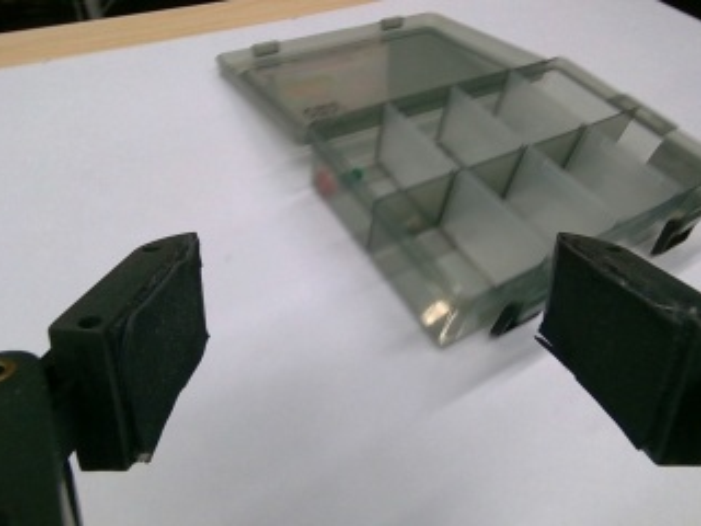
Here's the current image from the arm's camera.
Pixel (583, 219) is 0.030 m above the table.
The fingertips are 0.100 m off the table.
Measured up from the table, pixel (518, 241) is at 0.035 m.
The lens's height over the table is 0.186 m.
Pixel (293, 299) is 0.000 m above the table.
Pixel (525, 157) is 0.036 m above the table.
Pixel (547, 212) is 0.019 m above the table.
